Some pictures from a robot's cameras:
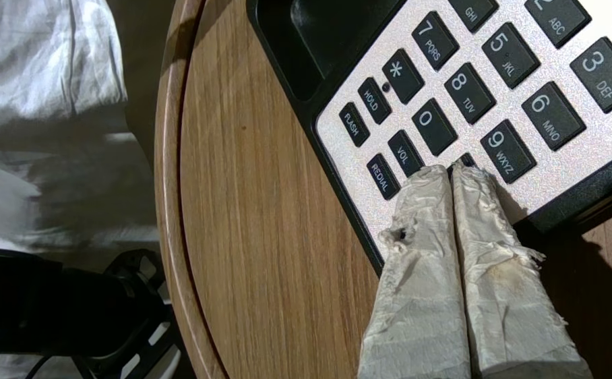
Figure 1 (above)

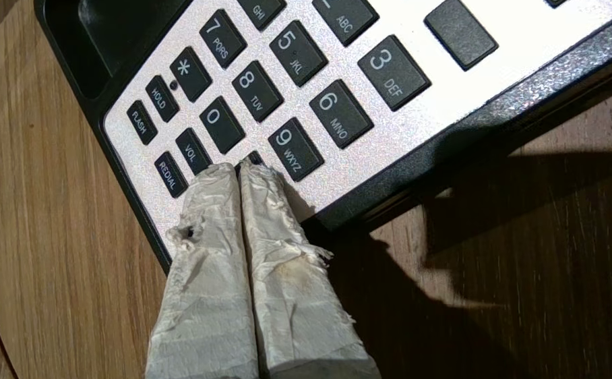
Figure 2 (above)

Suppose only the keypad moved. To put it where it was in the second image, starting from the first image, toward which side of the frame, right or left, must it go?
left
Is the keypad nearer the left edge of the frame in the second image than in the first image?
yes
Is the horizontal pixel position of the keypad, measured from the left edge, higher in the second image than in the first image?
no
